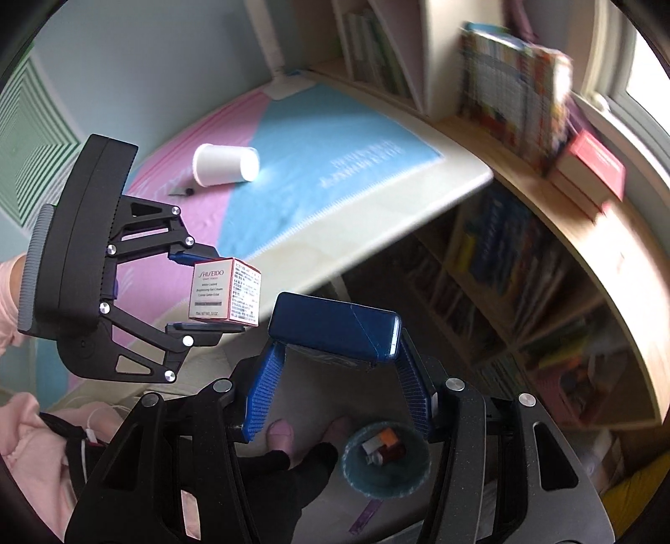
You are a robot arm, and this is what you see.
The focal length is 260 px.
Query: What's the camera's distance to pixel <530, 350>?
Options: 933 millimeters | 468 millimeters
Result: 468 millimeters
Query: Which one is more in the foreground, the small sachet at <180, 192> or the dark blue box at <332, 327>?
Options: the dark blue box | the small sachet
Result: the dark blue box
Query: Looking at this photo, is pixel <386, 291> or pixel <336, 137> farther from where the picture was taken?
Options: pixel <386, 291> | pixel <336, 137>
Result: pixel <386, 291>
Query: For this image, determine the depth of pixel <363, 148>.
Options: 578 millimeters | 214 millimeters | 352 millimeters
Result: 352 millimeters
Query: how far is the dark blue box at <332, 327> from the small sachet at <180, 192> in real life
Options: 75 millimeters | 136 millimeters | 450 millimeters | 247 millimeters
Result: 450 millimeters
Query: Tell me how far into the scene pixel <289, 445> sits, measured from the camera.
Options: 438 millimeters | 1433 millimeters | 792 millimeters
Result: 792 millimeters
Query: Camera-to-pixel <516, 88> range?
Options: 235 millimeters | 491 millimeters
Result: 235 millimeters
